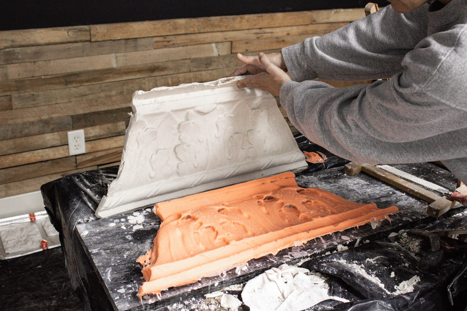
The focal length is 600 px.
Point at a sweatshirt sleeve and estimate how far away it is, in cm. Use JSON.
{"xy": [362, 51], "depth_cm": 184.3}
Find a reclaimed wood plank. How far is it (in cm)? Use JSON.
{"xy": [197, 26], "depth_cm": 265.9}
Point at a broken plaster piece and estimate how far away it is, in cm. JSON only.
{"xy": [198, 143], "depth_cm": 193.6}
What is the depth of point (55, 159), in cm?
260.1
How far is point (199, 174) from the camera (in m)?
1.965
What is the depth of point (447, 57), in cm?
135.0
